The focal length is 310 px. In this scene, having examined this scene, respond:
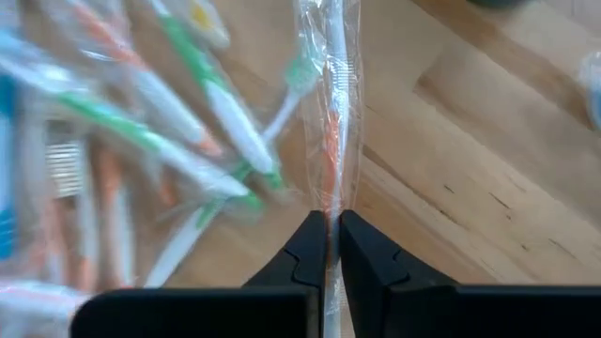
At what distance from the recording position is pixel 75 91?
0.16m

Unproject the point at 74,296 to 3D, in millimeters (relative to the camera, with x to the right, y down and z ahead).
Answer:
(-123, 68, 160)

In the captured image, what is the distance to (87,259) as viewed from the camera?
0.17 metres

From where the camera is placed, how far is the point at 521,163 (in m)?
0.17

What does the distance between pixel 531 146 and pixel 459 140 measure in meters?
0.04

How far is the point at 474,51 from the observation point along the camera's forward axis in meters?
0.17

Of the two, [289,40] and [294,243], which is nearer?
[294,243]

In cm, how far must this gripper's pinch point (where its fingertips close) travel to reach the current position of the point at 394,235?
7.9

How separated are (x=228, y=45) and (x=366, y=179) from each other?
0.374 feet

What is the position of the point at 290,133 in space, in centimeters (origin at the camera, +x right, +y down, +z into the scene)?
(-0.9, -2.0, 17.8)

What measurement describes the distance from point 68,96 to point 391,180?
0.594ft

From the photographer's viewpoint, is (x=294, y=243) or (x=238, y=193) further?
(x=238, y=193)

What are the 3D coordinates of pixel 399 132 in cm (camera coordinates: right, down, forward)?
(5.4, -2.1, 17.5)

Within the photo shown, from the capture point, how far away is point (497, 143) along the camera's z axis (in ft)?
0.56

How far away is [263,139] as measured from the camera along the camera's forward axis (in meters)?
0.17

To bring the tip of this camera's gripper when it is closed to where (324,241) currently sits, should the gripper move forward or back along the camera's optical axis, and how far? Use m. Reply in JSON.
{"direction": "back", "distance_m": 0.030}

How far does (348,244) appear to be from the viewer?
0.270 ft

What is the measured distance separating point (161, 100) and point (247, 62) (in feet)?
0.17

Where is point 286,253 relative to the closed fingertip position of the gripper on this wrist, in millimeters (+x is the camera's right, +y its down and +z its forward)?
(-15, 1, -37)

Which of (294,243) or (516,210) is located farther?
(516,210)

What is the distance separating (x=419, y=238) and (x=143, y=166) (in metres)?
0.16

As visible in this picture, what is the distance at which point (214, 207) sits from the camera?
6.77 inches

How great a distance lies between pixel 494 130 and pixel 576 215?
66 mm

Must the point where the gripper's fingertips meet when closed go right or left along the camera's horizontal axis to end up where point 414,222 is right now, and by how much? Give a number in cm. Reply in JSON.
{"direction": "right", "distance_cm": 5.2}

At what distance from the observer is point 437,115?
17.4cm
